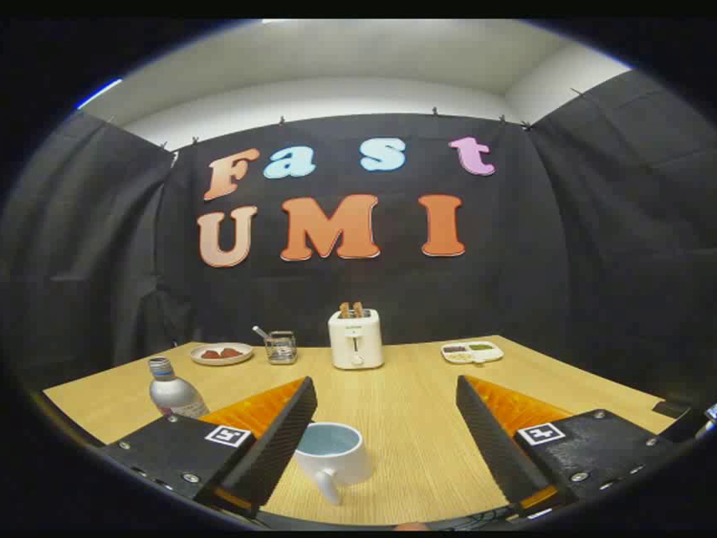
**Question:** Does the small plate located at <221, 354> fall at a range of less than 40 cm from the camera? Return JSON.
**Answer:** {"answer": false}

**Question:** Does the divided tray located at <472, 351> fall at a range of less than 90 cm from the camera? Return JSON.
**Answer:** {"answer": true}

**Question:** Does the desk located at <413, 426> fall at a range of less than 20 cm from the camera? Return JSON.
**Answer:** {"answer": false}

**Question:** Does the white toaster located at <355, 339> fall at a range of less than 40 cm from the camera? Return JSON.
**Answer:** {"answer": false}

